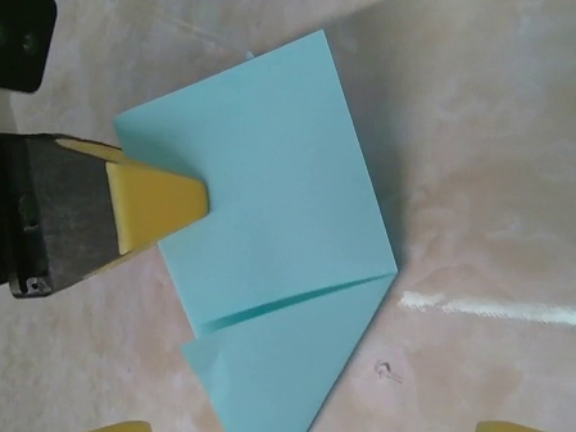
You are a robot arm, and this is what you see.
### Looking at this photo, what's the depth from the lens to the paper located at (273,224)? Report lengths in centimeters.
20.0

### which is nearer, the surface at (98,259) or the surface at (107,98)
surface at (98,259)

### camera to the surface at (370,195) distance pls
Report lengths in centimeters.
19.0

